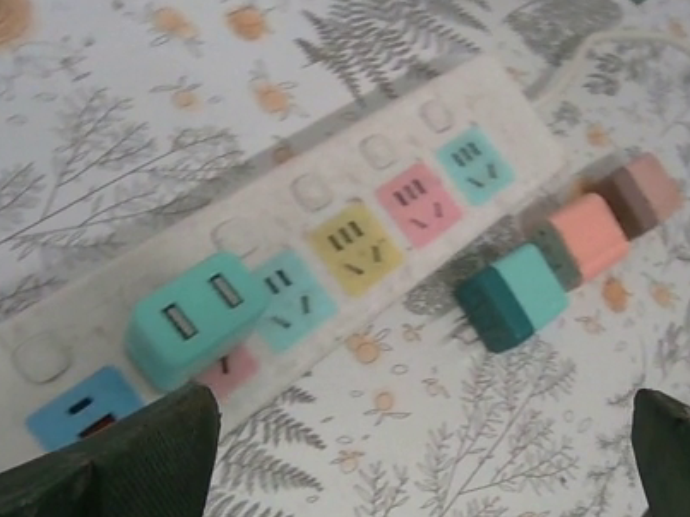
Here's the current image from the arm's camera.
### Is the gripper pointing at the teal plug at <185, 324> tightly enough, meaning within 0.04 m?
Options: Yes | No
No

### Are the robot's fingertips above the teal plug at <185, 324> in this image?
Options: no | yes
no

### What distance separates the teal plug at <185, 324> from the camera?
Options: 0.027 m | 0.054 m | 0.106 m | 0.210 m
0.210 m

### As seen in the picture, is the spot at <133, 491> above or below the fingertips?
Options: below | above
below

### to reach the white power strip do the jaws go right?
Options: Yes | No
Yes

